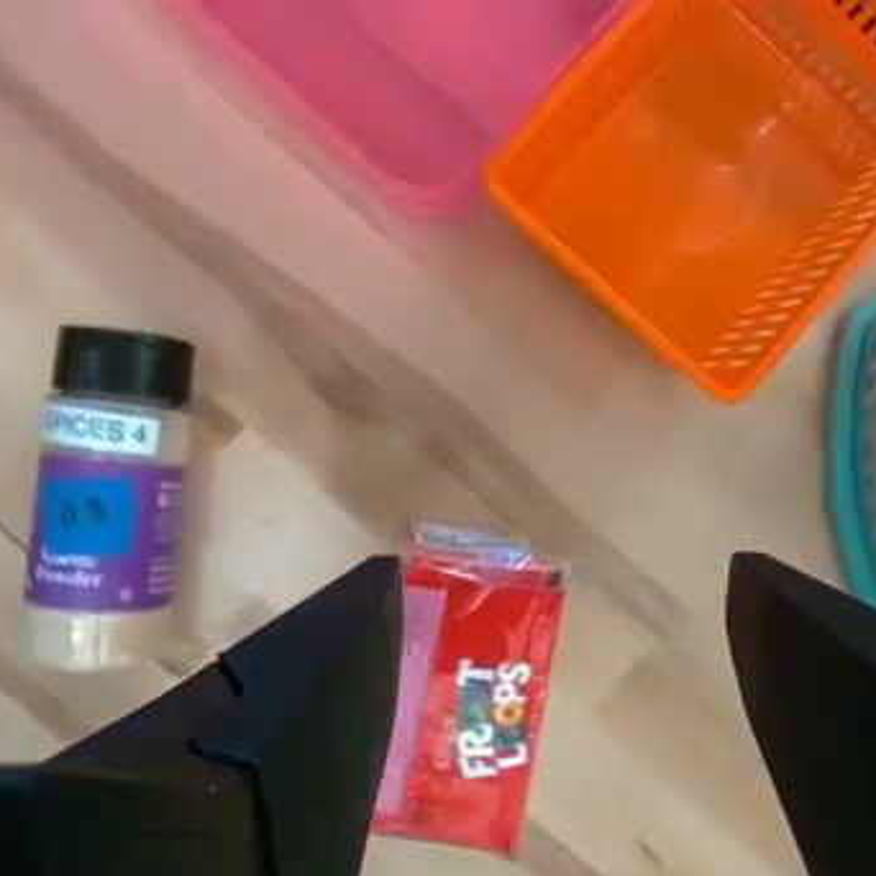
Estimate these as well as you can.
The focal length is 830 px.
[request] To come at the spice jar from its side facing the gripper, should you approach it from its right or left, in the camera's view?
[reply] right
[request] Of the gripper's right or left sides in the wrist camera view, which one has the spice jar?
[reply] left
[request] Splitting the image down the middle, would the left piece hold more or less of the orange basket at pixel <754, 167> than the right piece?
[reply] less
